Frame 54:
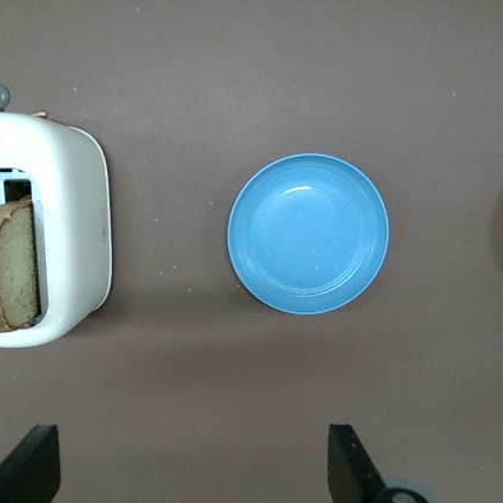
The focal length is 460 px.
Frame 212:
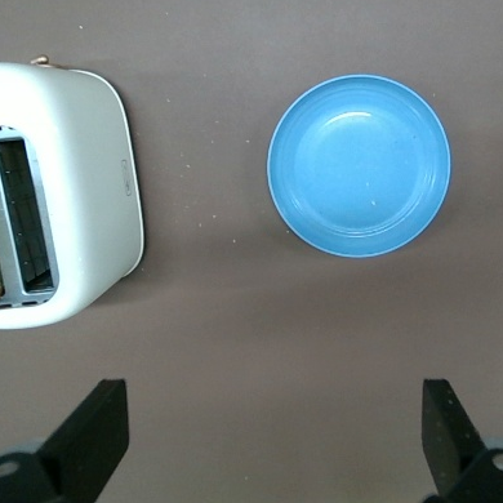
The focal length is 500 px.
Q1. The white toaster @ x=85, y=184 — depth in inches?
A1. 16.7

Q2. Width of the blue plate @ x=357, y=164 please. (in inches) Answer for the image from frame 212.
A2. 7.8

